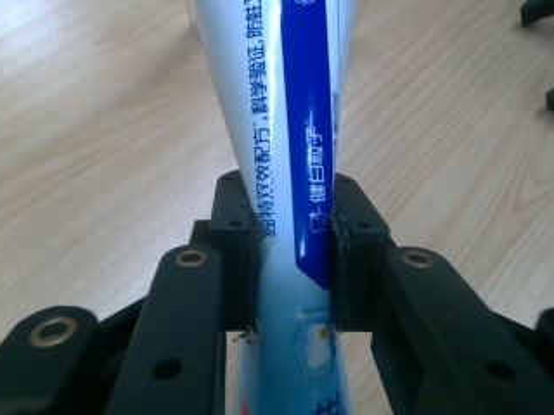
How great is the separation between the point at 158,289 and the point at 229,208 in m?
0.029

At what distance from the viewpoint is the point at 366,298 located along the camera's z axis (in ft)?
0.275

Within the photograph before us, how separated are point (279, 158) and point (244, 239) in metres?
0.019

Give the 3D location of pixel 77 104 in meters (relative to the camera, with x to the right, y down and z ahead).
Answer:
(-0.132, -0.068, 0.241)

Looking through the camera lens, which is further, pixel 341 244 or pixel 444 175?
pixel 444 175

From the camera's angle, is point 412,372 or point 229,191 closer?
point 412,372

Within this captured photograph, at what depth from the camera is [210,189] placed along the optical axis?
233 mm

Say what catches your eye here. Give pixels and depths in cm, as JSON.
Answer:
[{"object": "tube", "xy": [293, 139], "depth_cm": 8.0}]

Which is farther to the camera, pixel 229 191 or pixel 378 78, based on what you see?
pixel 378 78

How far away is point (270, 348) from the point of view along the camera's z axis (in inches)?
3.42

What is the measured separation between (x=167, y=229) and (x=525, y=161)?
252mm

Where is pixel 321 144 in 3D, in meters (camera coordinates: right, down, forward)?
(0.009, -0.014, 0.082)

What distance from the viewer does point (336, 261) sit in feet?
0.278

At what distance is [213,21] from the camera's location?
0.080 meters

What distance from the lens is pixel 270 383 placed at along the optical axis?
8.7 cm

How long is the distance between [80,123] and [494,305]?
11.11 inches

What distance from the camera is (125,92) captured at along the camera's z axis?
0.249m

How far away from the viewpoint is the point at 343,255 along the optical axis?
0.269 ft
